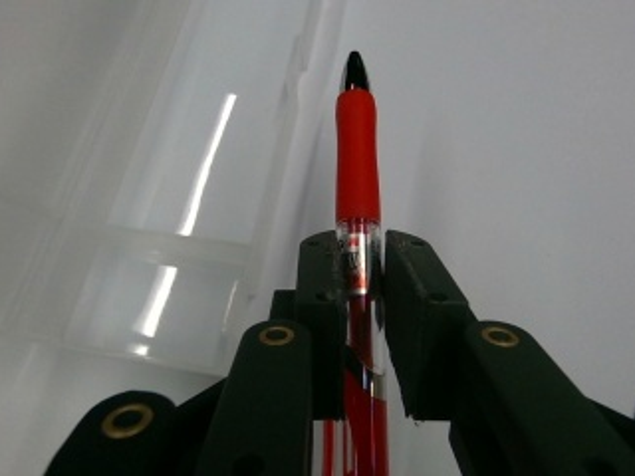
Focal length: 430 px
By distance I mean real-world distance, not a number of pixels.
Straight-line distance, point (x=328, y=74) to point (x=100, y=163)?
109 millimeters
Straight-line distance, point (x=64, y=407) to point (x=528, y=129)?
208 millimeters
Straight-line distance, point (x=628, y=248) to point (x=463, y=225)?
60 millimeters
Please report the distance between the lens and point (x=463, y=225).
166 millimeters
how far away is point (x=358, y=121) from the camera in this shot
99 millimeters
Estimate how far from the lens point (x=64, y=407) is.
151 millimeters
